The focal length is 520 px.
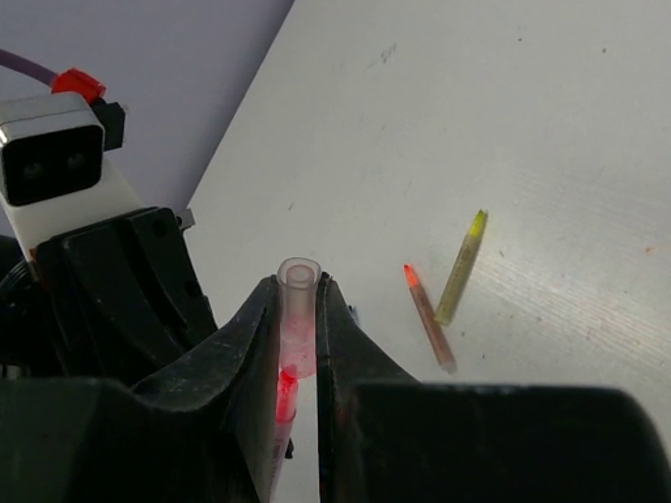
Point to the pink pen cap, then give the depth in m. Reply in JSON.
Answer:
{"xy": [300, 295], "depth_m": 0.142}

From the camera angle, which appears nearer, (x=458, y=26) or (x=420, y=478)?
(x=420, y=478)

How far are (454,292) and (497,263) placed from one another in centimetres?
4.4

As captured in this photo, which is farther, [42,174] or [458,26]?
[458,26]

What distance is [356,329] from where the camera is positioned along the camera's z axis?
106 millimetres

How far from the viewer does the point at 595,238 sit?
398mm

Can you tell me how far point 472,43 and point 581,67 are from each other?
12.3 cm

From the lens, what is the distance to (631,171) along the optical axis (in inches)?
15.59

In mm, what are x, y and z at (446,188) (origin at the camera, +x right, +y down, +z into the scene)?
(107, -61, 497)

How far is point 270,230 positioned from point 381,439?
61.9cm

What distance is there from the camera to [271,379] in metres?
0.113

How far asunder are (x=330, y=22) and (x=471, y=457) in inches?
29.37

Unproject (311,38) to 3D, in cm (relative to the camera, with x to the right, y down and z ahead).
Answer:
(-3.4, -30.3, 71.5)

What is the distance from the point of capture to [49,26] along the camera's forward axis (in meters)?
0.608

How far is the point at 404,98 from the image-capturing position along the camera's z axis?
0.567m

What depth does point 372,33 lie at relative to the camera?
0.635 meters

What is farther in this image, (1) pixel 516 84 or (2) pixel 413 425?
(1) pixel 516 84

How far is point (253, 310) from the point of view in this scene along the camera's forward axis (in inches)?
4.62
